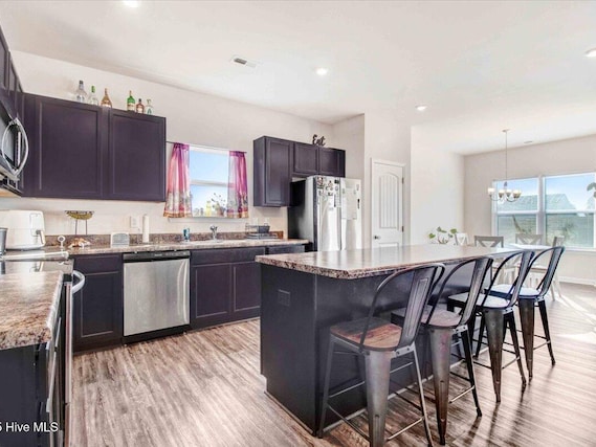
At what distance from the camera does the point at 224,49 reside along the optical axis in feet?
10.2

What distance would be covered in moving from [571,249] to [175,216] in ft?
23.5

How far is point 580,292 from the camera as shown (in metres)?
5.40

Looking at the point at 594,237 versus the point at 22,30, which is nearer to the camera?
the point at 22,30

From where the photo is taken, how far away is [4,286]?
3.88 ft

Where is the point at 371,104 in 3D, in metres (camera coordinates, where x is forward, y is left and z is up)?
(4.54, -1.04, 1.70)

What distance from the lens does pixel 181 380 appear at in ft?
7.91

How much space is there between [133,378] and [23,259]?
1176 millimetres

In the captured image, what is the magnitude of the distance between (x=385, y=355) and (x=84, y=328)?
2.70 meters

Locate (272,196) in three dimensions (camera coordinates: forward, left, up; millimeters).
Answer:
(4445, 350, 379)

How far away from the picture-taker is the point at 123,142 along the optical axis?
3.33 metres

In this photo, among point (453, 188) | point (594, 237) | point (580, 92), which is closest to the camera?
point (580, 92)

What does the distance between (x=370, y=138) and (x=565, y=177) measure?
4.43 m

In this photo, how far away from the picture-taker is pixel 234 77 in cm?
371

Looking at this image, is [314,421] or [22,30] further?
[22,30]

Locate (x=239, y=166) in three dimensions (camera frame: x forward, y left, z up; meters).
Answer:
(4.41, 0.81, 0.78)

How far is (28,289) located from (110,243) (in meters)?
2.56

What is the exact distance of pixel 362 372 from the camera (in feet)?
6.58

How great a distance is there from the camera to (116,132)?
10.8 ft

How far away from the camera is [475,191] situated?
25.1 ft

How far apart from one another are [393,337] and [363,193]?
3.45m

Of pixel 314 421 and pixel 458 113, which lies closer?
pixel 314 421

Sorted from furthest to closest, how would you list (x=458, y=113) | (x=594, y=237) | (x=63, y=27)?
(x=594, y=237)
(x=458, y=113)
(x=63, y=27)
